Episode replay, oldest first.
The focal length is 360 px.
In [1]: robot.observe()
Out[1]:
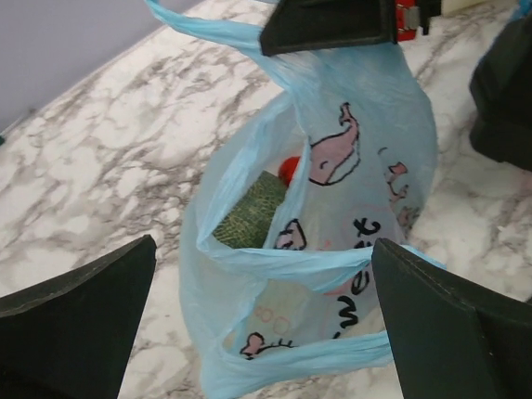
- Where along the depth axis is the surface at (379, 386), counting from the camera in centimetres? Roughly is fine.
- Roughly 39 cm from the viewpoint.
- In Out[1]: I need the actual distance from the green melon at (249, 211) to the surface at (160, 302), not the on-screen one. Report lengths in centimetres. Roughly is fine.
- Approximately 21 cm.
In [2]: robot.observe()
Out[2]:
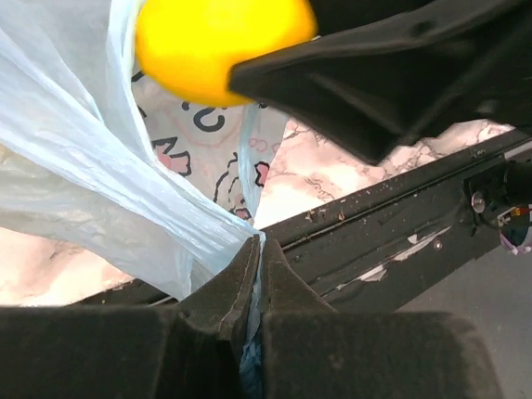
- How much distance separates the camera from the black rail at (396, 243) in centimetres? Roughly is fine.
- Somewhere near 43 cm.
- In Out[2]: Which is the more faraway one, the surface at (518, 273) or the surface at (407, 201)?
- The farther one is the surface at (518, 273).
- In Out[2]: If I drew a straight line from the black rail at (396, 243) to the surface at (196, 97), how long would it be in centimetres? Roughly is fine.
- I'd say 34 cm.
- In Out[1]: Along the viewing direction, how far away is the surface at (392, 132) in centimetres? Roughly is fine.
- Depth: 28 cm.
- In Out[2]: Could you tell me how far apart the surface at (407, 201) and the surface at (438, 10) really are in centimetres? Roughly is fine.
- Roughly 35 cm.
